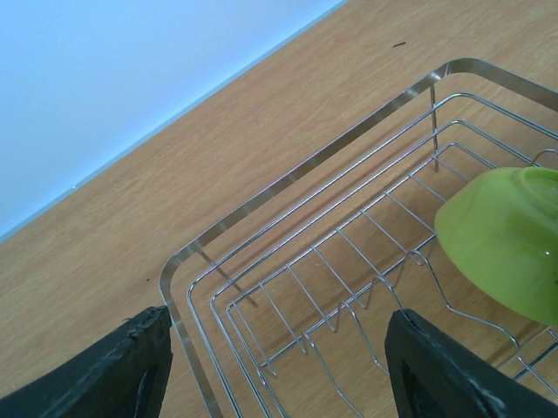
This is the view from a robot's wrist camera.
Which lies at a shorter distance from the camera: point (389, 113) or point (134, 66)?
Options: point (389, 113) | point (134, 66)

point (389, 113)

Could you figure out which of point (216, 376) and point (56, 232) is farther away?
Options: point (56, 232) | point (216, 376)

point (56, 232)

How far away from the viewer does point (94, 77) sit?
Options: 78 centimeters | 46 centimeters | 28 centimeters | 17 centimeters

46 centimeters

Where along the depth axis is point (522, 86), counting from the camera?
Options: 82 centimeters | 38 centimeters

38 centimeters

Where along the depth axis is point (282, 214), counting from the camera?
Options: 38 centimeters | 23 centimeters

38 centimeters

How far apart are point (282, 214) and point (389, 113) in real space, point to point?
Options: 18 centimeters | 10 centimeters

18 centimeters

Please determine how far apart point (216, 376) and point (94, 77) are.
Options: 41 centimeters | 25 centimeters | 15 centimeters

41 centimeters

